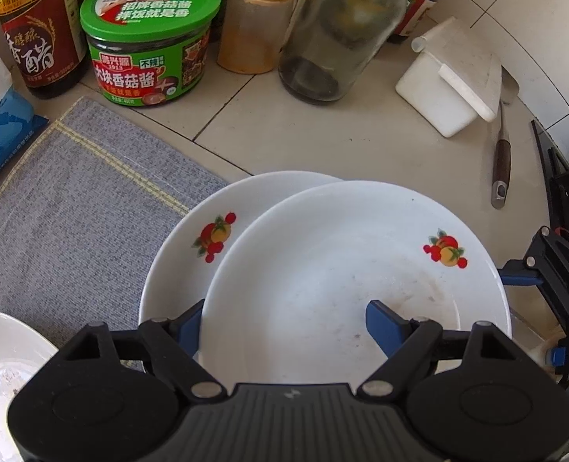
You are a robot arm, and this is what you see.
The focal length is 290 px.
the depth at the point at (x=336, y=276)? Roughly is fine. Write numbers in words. sixteen centimetres
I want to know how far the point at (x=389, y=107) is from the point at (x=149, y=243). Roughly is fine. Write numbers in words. twenty-six centimetres
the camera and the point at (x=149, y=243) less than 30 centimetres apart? yep
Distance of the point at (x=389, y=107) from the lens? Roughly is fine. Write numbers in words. twenty-seven centimetres
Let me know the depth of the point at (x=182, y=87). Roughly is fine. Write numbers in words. twenty centimetres
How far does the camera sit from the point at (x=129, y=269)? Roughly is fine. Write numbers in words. sixteen centimetres
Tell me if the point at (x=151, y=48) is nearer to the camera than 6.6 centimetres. nope
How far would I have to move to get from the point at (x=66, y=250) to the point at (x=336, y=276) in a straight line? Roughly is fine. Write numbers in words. seventeen centimetres
